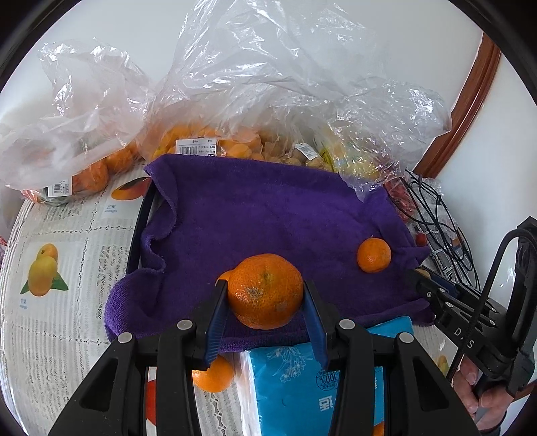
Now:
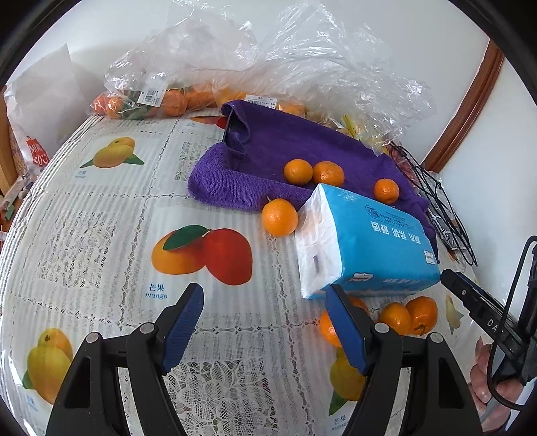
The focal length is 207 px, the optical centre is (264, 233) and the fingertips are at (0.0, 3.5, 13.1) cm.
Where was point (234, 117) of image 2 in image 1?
[156, 191]
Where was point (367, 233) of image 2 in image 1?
[310, 421]
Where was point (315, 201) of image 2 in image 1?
[247, 367]
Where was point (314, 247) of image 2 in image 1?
[247, 417]
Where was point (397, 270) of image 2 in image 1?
out of view
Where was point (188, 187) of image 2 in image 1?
[107, 336]
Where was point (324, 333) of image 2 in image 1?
out of view
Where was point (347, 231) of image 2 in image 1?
[276, 434]
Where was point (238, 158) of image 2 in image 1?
[159, 275]
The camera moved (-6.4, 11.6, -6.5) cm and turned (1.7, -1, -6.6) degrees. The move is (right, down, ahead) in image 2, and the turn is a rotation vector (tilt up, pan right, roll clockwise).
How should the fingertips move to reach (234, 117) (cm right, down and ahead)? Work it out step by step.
In image 1: (156, 191)
Lens distortion: too large to triangulate
Estimated depth ≈ 26.1 cm
Right of the camera ≈ -4.4 cm
Down from the camera ≈ -16.5 cm
From the fingertips = (right, down, depth) − fingertips = (-4.4, -16.5, 26.1) − (0.0, 3.5, 13.1) = (-4.4, -20.0, 13.0) cm
If I closed now, would that point be between the fingertips? no
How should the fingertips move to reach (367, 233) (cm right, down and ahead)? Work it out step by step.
In image 1: (310, 421)
Lens distortion: too large to triangulate
Estimated depth ≈ 14.4 cm
Right of the camera ≈ 7.9 cm
Down from the camera ≈ 0.0 cm
From the fingertips = (right, down, depth) − fingertips = (7.9, 0.0, 14.4) − (0.0, 3.5, 13.1) = (7.9, -3.5, 1.3) cm
If I closed now, would that point be between the fingertips? no
